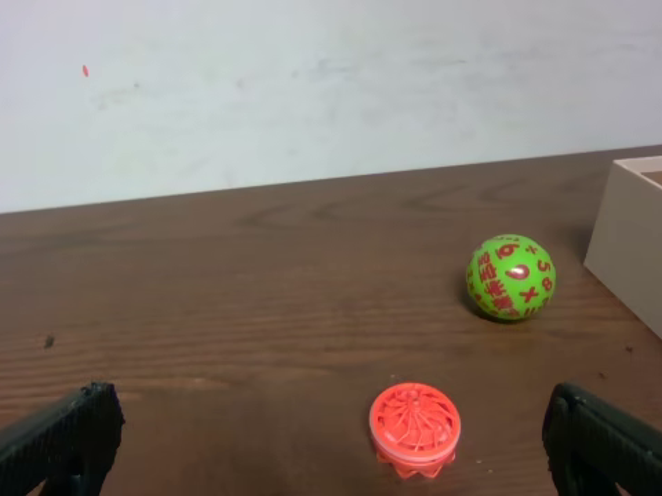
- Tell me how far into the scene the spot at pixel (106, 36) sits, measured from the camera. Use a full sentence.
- From the lens, the spot at pixel (106, 36) is about 48 cm away.
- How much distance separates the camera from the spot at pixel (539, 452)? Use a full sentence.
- The spot at pixel (539, 452) is at a depth of 26 cm.
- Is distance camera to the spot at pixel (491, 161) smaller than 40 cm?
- nope
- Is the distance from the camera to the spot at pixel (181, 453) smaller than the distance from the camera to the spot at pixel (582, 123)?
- yep
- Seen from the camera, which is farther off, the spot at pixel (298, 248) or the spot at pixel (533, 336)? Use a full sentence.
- As for the spot at pixel (298, 248) and the spot at pixel (533, 336), the farther away is the spot at pixel (298, 248).
